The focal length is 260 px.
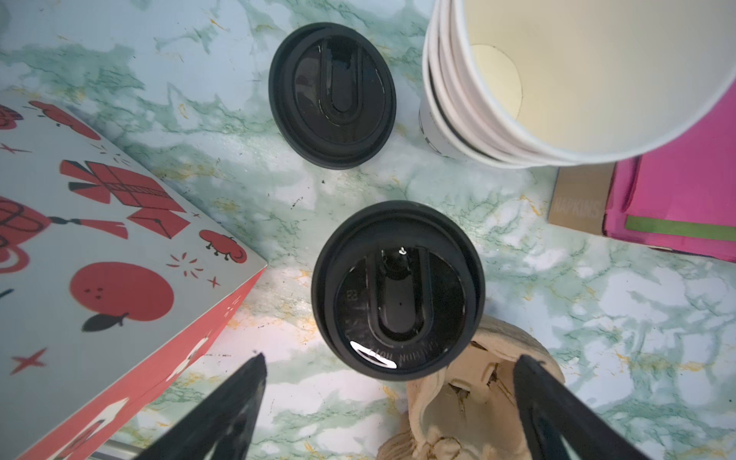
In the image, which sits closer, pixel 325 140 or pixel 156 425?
pixel 325 140

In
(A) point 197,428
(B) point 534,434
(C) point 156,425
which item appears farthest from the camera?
(C) point 156,425

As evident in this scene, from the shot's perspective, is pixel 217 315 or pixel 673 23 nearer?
pixel 673 23

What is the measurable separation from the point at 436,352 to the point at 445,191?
143 mm

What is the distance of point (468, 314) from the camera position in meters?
0.120

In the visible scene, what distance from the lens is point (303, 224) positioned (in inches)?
9.25

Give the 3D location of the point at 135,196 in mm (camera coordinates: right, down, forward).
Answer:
(-176, -17, 178)

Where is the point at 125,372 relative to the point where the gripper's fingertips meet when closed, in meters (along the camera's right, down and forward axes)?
(-0.105, 0.006, 0.009)

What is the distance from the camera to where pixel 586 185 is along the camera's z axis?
19.9 centimetres

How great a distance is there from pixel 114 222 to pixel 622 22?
266 mm

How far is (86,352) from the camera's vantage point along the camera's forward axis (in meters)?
0.099

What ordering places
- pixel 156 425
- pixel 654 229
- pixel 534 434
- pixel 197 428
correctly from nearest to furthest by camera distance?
pixel 197 428
pixel 534 434
pixel 654 229
pixel 156 425

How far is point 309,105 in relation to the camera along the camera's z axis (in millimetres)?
164

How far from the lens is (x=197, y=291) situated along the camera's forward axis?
6.15 inches

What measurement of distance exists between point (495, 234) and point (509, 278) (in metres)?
0.044

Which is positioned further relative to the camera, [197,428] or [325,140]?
[325,140]

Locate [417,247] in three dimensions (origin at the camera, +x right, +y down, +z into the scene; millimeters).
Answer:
(13, 10, 112)

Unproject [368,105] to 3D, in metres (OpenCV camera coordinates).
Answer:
(-0.013, -0.076, 0.177)

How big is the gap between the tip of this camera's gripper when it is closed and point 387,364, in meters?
0.032

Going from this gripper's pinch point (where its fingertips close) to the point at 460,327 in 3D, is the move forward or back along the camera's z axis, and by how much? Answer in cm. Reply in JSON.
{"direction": "forward", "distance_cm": 2.7}

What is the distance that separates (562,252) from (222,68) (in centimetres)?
33.9

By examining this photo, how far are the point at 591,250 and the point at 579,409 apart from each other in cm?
22.7

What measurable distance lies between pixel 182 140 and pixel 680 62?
307 millimetres

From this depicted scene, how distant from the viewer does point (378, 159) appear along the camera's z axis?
8.98 inches

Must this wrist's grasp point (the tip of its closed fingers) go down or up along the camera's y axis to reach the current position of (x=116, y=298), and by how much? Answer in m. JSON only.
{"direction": "up", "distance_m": 0.018}

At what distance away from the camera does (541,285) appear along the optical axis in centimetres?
24.9

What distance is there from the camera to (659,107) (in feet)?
0.276
